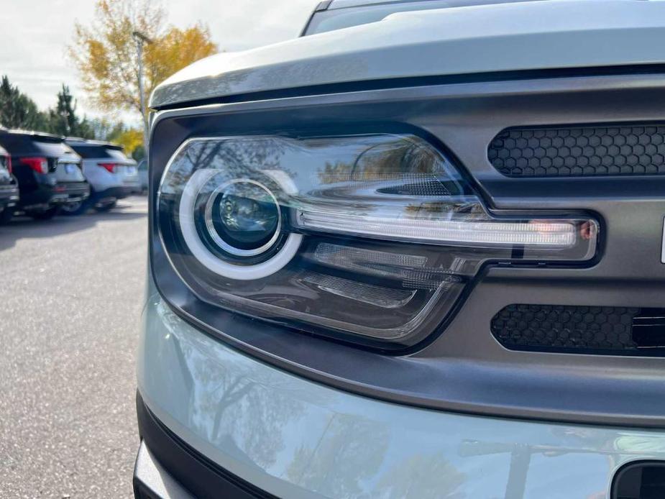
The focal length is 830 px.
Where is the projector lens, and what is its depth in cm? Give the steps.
Pixel: (243, 218)
Opposite edges: (220, 185), (267, 250)
Size in pixels = √((267 - 220)² + (250 - 185)²) = 80 px
Real size ≈ 8.9 cm
Distance = focal length · real size / size in pixels = 830 · 8.9 / 80 = 92.3 cm
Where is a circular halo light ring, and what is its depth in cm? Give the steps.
Pixel: (207, 253)
Opposite edges: (180, 203), (273, 273)
Size in pixels = √((273 - 180)² + (273 - 203)²) = 116 px
Real size ≈ 13.2 cm
Distance = focal length · real size / size in pixels = 830 · 13.2 / 116 = 94.4 cm
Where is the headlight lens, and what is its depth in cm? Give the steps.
Pixel: (341, 231)
Opposite edges: (157, 213), (592, 253)
Size in pixels = √((592 - 157)² + (253 - 213)²) = 437 px
Real size ≈ 45.7 cm
Distance = focal length · real size / size in pixels = 830 · 45.7 / 437 = 86.8 cm
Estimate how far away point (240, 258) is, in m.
0.930
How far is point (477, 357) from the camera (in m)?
0.828
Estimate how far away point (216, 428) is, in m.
0.880
